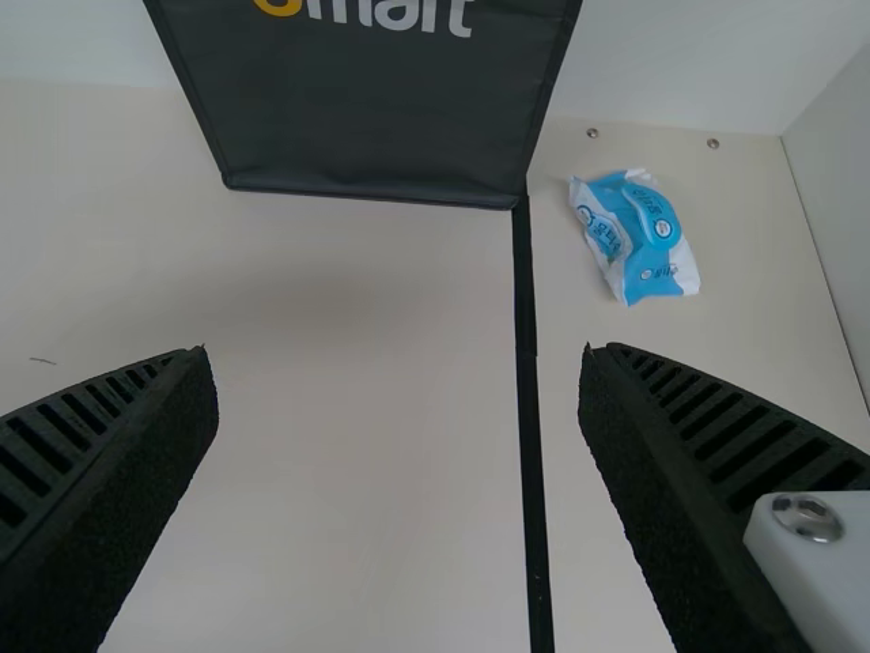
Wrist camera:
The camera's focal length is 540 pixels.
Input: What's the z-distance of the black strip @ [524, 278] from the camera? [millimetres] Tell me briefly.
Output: The black strip @ [524, 278] is at a depth of 505 millimetres.
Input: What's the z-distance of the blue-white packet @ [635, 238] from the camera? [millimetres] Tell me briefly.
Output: The blue-white packet @ [635, 238] is at a depth of 464 millimetres.
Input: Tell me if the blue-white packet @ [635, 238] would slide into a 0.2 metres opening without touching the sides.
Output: Yes.
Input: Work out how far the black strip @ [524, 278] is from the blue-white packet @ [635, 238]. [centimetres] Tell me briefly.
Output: The 3D distance between the black strip @ [524, 278] and the blue-white packet @ [635, 238] comes to 10.4 centimetres.
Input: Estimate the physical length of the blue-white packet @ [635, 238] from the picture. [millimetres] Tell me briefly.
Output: The maximum extent of the blue-white packet @ [635, 238] is roughly 127 millimetres.
